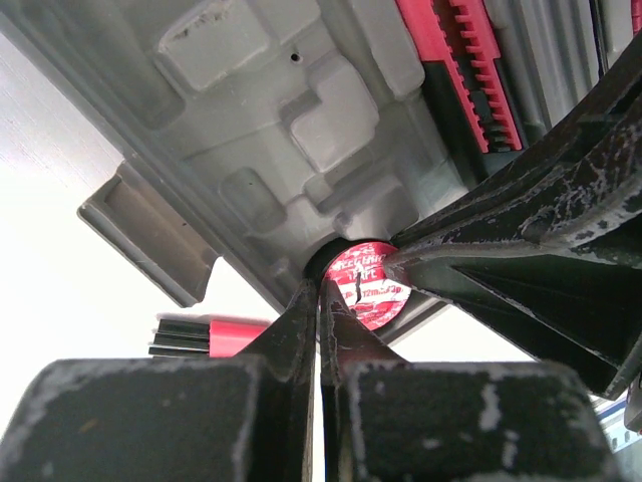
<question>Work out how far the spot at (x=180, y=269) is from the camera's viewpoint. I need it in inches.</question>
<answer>I'd estimate 4.3 inches.</answer>
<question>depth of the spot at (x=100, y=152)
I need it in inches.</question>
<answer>Roughly 4.8 inches.</answer>
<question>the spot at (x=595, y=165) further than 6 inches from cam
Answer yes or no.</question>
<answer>no</answer>
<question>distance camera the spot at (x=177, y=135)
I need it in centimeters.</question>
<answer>I'd say 11.6 centimeters.</answer>
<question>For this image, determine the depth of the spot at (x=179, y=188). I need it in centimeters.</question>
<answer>I'd estimate 11.6 centimeters.</answer>
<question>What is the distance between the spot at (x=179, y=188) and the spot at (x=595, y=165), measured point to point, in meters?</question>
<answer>I get 0.103 meters.</answer>
